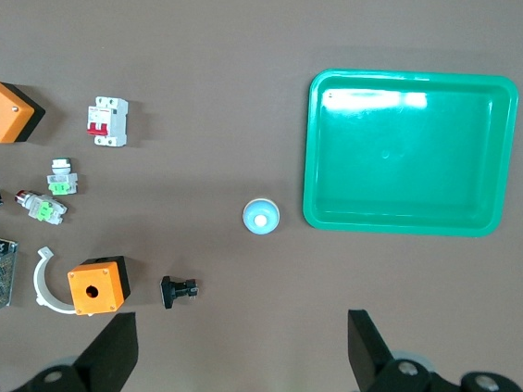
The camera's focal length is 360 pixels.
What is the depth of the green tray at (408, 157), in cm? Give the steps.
Real size ≈ 33.0 cm
Edge pixels: (306, 148), (509, 157)
Apparent size = √((509 - 306)² + (157 - 148)²) = 203 px
Depth = focal length · real size / apparent size = 360 · 33.0 / 203 = 58.5 cm
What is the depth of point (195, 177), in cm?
63.6
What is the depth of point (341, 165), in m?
0.621
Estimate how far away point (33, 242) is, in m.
0.666
